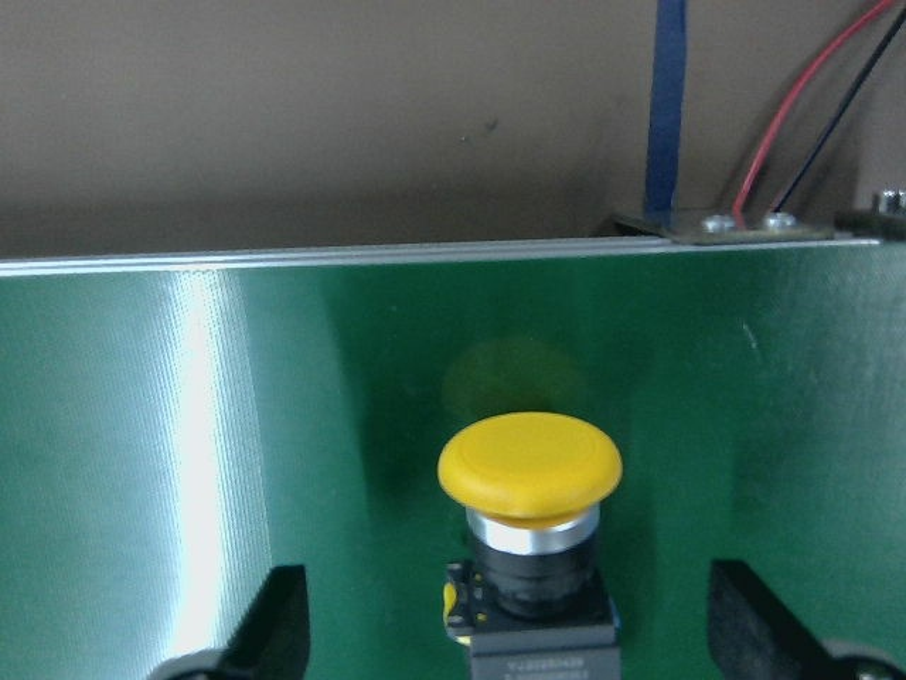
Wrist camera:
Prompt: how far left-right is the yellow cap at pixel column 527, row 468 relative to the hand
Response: 3mm right

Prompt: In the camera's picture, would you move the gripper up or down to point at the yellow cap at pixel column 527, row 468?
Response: up

